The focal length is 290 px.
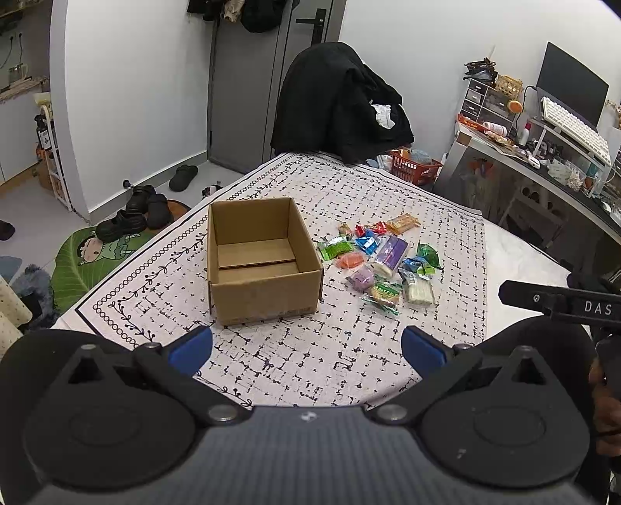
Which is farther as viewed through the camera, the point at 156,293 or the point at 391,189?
the point at 391,189

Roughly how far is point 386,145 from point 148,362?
40.69 inches

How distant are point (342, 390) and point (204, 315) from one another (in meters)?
0.234

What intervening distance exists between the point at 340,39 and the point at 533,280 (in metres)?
1.238

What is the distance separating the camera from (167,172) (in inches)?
59.44

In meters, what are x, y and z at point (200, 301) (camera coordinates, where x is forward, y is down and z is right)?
(0.442, 0.069, -0.174)

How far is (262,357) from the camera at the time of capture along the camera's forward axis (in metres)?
0.383

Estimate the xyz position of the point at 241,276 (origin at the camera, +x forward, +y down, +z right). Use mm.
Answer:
(485, 30, -112)

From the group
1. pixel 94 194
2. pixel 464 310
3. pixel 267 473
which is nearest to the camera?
pixel 267 473

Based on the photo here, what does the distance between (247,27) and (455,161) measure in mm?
1181

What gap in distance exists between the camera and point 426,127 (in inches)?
43.14

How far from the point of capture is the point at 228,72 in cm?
137.7

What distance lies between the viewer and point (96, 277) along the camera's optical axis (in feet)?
3.062

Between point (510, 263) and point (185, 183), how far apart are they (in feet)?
5.204

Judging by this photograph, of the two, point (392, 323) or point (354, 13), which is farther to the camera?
point (354, 13)

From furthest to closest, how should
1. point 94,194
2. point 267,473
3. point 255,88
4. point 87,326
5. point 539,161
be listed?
point 255,88, point 94,194, point 539,161, point 87,326, point 267,473

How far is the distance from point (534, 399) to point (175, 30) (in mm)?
1726

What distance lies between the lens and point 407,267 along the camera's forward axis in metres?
0.544

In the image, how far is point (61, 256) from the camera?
3.177ft

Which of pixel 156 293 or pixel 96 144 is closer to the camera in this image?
pixel 156 293

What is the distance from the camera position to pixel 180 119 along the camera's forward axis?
1422 mm

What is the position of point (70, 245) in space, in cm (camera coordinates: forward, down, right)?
(102.4, -6.5, -112.6)

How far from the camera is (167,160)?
4.882ft
